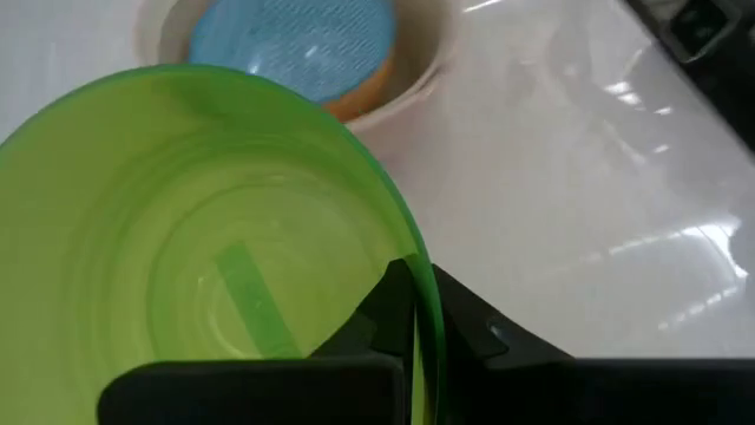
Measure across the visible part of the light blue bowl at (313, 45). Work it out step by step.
Actual span ≈ 11.7 cm
Edge pixels: (190, 51), (389, 51)
Apparent span = 389 - 190 = 199 px
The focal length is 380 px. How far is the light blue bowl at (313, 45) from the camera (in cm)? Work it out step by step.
Distance = focal length · actual span / apparent span = 380 · 11.7 / 199 = 22.3 cm
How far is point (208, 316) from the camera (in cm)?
14.7
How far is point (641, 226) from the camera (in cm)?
26.5
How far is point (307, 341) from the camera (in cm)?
14.3
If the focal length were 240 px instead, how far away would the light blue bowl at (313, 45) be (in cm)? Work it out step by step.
Distance = focal length · actual span / apparent span = 240 · 11.7 / 199 = 14.1 cm
